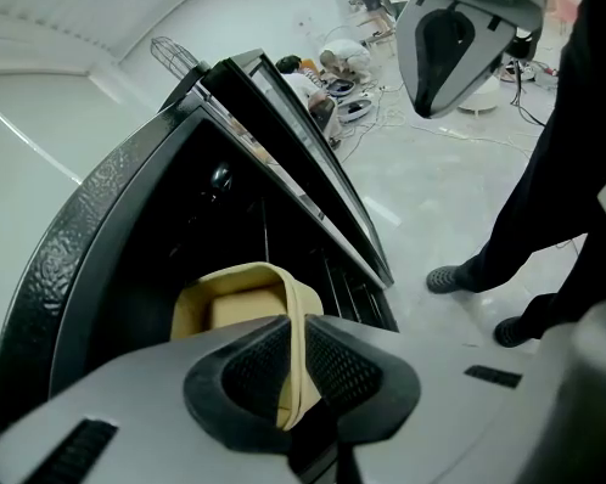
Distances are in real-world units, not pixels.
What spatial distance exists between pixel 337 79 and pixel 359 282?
281.9 centimetres

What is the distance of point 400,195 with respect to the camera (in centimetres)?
110.6

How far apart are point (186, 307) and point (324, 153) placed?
62.9 centimetres

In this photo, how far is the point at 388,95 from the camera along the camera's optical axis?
154.5 cm

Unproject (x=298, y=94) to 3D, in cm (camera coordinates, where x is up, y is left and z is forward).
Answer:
(123.8, 2.5, 125.4)

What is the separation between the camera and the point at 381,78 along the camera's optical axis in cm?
175.2

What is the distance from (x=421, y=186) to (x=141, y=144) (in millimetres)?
1331

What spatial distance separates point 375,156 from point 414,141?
1.102 ft

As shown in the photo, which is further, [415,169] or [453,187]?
[415,169]

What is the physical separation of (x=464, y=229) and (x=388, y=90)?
1813mm

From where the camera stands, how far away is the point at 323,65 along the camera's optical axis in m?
1.962

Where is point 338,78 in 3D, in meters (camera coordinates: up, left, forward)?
(2.331, -0.549, 2.021)

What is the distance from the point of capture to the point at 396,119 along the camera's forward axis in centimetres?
138.0

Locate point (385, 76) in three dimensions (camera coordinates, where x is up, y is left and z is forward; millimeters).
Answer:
(2142, -1118, 1738)

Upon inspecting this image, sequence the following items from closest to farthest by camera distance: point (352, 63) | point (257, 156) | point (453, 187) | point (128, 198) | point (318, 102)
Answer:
point (128, 198) < point (257, 156) < point (453, 187) < point (318, 102) < point (352, 63)

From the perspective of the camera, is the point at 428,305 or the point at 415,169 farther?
the point at 415,169

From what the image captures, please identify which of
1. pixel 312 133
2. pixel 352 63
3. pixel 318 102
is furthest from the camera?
pixel 352 63

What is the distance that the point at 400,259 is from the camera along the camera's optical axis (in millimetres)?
959

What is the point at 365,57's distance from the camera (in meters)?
1.599

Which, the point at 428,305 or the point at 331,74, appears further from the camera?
the point at 331,74

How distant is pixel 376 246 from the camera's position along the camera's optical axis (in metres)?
0.966

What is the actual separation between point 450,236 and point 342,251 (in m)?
0.777

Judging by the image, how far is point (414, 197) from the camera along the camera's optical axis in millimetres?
1046
